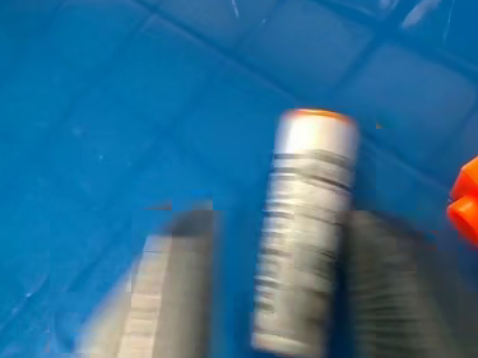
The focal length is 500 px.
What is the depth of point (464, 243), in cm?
10.3
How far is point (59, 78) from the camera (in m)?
0.14
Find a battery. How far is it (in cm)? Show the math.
Pixel: (307, 205)
Opposite edges: (286, 355), (321, 111)
Apparent span = √((321 - 286)² + (355 - 111)²) = 246 px
True span ≈ 5.0 cm
Distance from the camera = focal length · true span / apparent span = 500 · 5.0 / 246 = 10.2 cm
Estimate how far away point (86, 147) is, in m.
0.13
